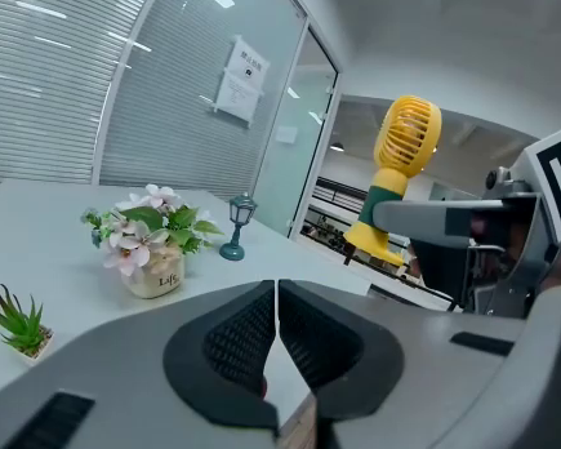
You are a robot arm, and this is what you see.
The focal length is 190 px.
Q: The surface at (361, 146) and the surface at (261, 134): distance in inches?
A: 129.1 inches
Q: I'd like to know the distance between the surface at (326, 240) and the surface at (181, 174). In inches, please.
A: 102.6 inches
Q: What's the distance to the surface at (261, 134) from the camera position in inches?
A: 52.7 inches
Q: If I'm looking through this camera, how far away is the surface at (326, 240) in inches?
A: 125.0 inches
Q: Find the distance between the surface at (164, 32) and the camera. In inches, please.
A: 21.0 inches
